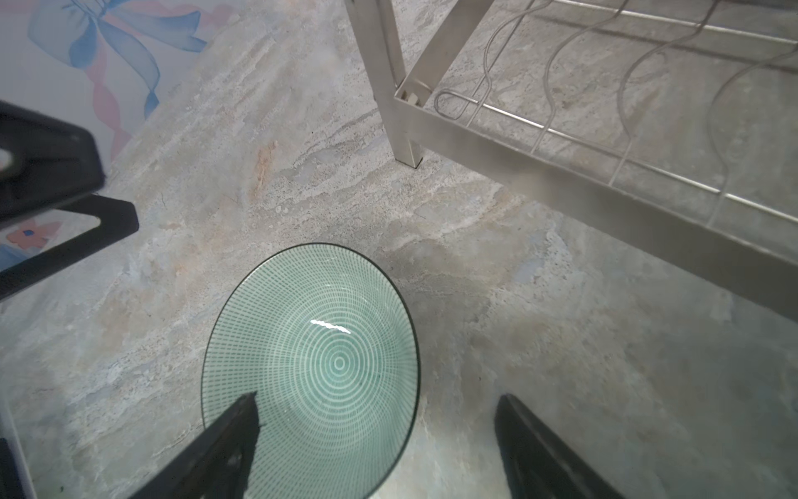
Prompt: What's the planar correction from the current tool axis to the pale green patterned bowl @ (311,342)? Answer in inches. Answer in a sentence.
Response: Go 1.6 inches left and 1.8 inches down.

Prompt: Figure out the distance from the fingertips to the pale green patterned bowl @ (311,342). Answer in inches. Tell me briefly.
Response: My estimate: 3.9 inches.

